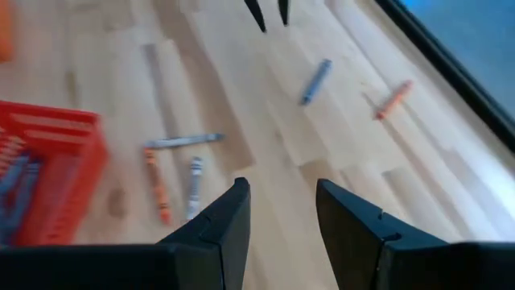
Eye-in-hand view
Want to know: the blue crayon near [311, 89] or the reddish-orange crayon near [165, 213], nearer the gripper tips?
It would be the reddish-orange crayon.
